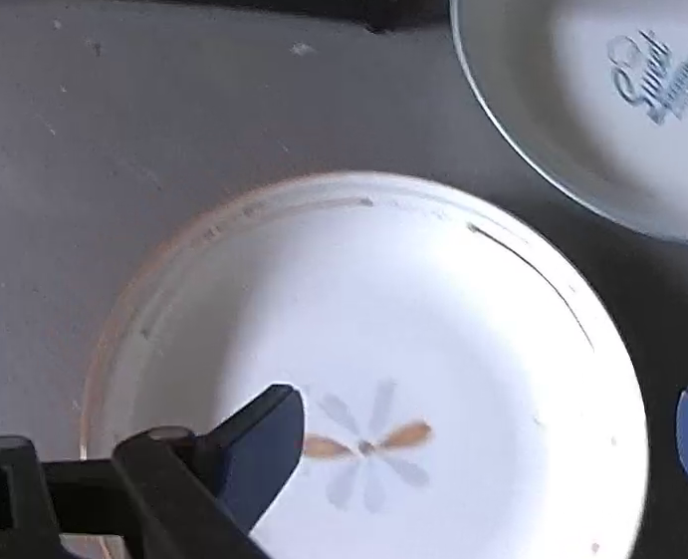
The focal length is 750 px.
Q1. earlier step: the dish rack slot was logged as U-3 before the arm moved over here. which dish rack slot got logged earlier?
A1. the dish rack slot logged earlier was U-3.

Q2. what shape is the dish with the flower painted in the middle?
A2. round, like a circle

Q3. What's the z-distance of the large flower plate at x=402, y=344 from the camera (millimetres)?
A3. 296

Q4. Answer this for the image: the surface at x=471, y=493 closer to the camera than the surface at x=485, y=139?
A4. yep

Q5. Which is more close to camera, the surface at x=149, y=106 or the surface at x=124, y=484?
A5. surface at x=124, y=484

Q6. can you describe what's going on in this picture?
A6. a white plate with a flower design in orange and pale grey sits on a dark grey surface, with part of another pale dish with lettering on it at the top right. a dark gripper reaches in from the lower left over the plate, and a bit of blue shows at the right edge.

